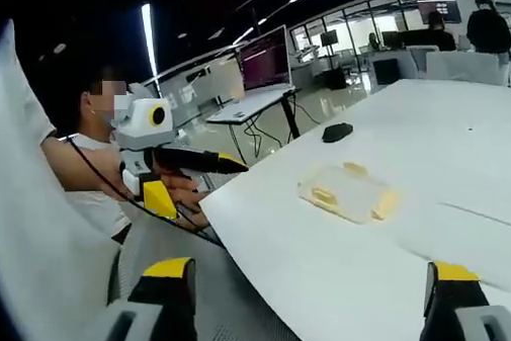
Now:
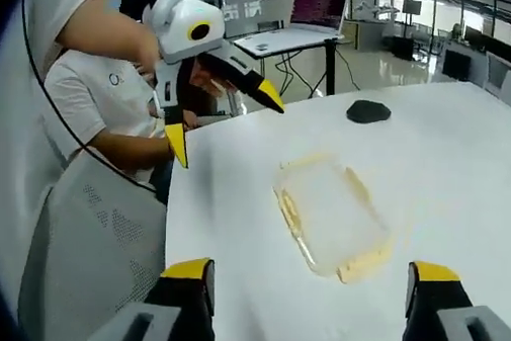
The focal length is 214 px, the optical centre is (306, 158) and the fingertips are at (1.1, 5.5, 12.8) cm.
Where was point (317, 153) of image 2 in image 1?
[317, 168]
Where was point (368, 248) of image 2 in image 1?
[381, 197]
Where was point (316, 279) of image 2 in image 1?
[362, 226]
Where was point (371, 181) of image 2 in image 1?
[365, 163]
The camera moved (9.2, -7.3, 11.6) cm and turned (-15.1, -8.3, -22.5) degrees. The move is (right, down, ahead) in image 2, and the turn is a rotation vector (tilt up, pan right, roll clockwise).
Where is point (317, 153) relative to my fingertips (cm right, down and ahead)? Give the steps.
Same point in image 1: (317, 168)
Lens distortion: small
Without the rotation = (317, 168) rotated by (15.1, 8.3, 22.5) degrees = (355, 122)
Parallax in x = 355 - 317 = 38 px
Pixels from centre = 355 - 306 = 49 px
Depth = (focal length · move right - pixels from centre · move ahead) / parallax = (214 · 9.2 - 49 · 11.6) / 38 = (1968.8 - 568.4) / 38 = 1400.4 / 38 = 36.9 cm
Right of the camera = (x - centre x) · depth / focal length = (317 - 306) · 36.9 / 214 = 1.9 cm
Down from the camera = (y - centre y) · depth / focal length = (153 - 158) · 36.9 / 214 = -0.9 cm
Offset = (right, down, depth) - fingertips = (1.9, -0.9, 36.9) - (1.1, 5.5, 12.8) = (0.8, -6.4, 24.1) cm
Is that point where the fingertips would close? no
